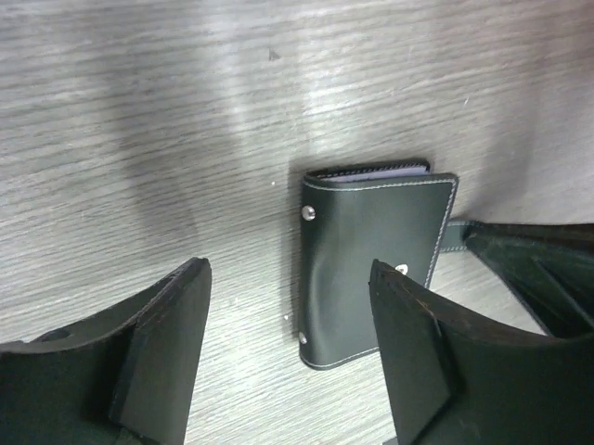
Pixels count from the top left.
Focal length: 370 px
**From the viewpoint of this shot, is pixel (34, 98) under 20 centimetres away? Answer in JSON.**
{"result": true}

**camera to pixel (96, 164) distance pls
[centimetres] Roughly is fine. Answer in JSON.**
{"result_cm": 13}

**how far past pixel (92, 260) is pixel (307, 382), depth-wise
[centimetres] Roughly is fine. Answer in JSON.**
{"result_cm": 8}

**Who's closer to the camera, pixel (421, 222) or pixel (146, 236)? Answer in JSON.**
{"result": "pixel (146, 236)"}

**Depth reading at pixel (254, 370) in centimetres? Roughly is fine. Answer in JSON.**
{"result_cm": 21}

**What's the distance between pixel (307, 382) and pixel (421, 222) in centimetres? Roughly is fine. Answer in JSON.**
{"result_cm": 12}

